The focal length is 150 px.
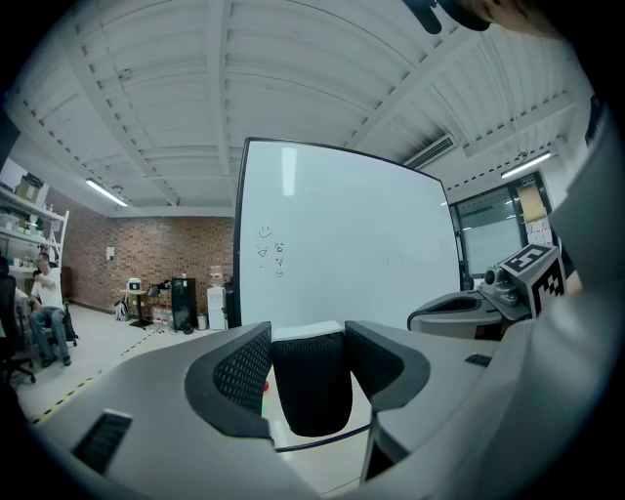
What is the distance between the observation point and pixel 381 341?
6.1cm

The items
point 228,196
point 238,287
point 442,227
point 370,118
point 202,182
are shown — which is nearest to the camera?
point 238,287

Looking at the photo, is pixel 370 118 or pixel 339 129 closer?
pixel 370 118

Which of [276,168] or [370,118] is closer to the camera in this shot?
[276,168]

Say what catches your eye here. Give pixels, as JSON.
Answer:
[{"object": "eraser", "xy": [310, 389]}]

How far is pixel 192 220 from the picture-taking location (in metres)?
2.910

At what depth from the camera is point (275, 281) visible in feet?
1.412

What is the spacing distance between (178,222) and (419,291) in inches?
168.24

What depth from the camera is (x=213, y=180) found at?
2412 mm

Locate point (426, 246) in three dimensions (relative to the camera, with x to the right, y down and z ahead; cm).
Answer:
(57.3, -0.3, 61.9)

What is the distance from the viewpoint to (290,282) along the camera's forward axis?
1.445ft

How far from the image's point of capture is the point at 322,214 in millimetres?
502

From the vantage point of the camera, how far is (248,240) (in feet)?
1.407

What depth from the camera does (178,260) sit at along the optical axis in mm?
2569

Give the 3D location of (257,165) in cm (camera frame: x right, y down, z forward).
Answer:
(-19.2, -29.6, 47.4)

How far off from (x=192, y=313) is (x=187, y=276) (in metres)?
0.825

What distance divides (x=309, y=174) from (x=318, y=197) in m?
0.103

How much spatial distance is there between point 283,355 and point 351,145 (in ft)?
8.248
